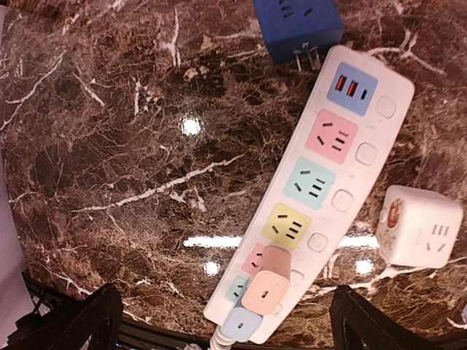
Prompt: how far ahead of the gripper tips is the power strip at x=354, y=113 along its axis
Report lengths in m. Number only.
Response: 0.115

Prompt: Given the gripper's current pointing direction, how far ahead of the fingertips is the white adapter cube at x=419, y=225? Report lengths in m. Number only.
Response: 0.053

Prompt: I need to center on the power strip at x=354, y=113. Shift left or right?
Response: right

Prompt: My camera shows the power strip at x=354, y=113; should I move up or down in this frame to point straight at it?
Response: up

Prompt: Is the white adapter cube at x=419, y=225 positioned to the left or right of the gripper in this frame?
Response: right

